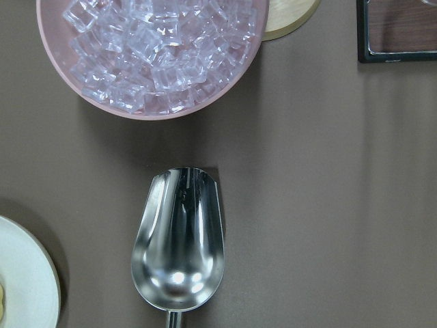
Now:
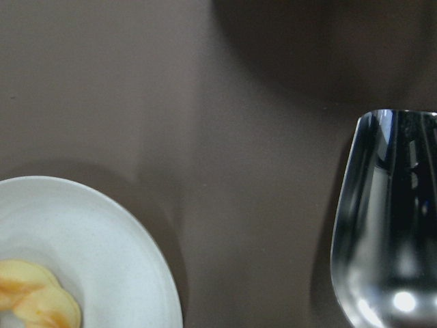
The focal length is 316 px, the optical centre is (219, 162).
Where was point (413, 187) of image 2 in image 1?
[184, 212]
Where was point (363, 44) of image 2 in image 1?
[169, 126]
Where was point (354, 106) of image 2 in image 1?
[164, 164]
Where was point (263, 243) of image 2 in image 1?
[113, 246]
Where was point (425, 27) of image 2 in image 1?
[204, 117]
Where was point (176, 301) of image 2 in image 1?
[58, 281]
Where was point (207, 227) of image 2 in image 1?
[80, 237]
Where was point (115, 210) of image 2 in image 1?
[20, 228]
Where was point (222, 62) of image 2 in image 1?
[86, 135]
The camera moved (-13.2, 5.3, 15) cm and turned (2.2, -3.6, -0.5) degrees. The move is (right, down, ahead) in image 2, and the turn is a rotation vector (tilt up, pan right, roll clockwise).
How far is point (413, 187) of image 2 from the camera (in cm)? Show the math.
Match in image 1: (184, 212)
Lens distortion: small
Corrected for the turn = (184, 212) rotated by (-2.2, 3.6, 0.5) degrees = (203, 224)
Disparity in x = 203 - 413 = -210 px
Pixels from centre = 203 - 219 = -16 px
Depth = (focal length * move right - pixels from centre * move ahead) / disparity = (316 * (-13.2) - (-16) * 15) / (-210) = (-4171.2 - (-240)) / (-210) = -3931.2 / (-210) = 18.7 cm
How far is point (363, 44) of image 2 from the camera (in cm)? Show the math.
Match in image 1: (169, 126)
Lens distortion: small
Corrected for the turn = (169, 126) rotated by (-2.2, 3.6, 0.5) degrees = (190, 138)
Disparity in x = 190 - 363 = -173 px
Pixels from centre = 190 - 219 = -29 px
Depth = (focal length * move right - pixels from centre * move ahead) / disparity = (316 * (-13.2) - (-29) * 15) / (-173) = (-4171.2 - (-435)) / (-173) = -3736.2 / (-173) = 21.6 cm
